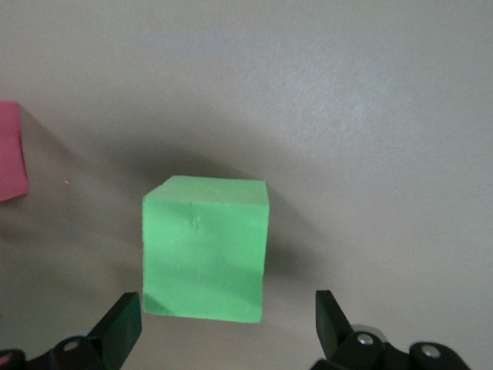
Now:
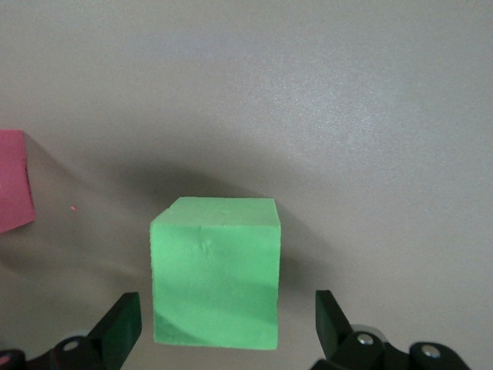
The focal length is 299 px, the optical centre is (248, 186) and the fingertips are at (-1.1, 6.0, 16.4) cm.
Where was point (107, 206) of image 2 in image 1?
[101, 181]
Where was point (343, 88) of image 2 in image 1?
[338, 75]
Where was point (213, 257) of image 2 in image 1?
[202, 232]
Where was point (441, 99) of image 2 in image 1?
[433, 90]
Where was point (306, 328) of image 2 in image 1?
[290, 307]
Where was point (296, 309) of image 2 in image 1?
[282, 289]
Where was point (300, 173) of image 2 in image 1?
[292, 156]
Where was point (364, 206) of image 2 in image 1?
[353, 192]
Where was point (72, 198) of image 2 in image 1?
[66, 172]
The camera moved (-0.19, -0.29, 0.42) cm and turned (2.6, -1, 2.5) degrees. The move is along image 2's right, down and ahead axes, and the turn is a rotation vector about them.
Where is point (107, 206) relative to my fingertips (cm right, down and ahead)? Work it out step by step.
Match in image 1: (101, 181)
Lens distortion: small
With the camera's turn undone = (101, 181) rotated by (-2.6, 1, -2.5) degrees = (108, 201)
Shift in y = 201 - 206 = -5 px, too small to triangulate
Depth by eye: about 19.0 cm
Right of the camera = (x - centre x) * depth / focal length = (107 - 248) * 19.0 / 299 = -9.0 cm
Down from the camera = (y - centre y) * depth / focal length = (206 - 186) * 19.0 / 299 = 1.3 cm
Offset = (right, down, depth) - fingertips = (-9.0, 1.3, 19.0) - (-1.1, 6.0, 16.4) = (-7.9, -4.7, 2.6) cm
Between the fingers? no
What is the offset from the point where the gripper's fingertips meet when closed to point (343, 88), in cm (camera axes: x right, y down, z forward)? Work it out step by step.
Match in image 1: (338, 75)
Lens distortion: small
With the camera's turn undone = (338, 75) rotated by (-2.6, 1, -2.5) degrees = (338, 86)
Shift in x = 338 - 343 = -5 px, too small to triangulate
Depth by eye: about 16.9 cm
Right of the camera = (x - centre x) * depth / focal length = (343 - 248) * 16.9 / 299 = 5.4 cm
Down from the camera = (y - centre y) * depth / focal length = (88 - 186) * 16.9 / 299 = -5.5 cm
Offset = (right, down, depth) - fingertips = (5.4, -5.5, 16.9) - (-1.1, 6.0, 16.4) = (6.5, -11.5, 0.5) cm
Between the fingers? no
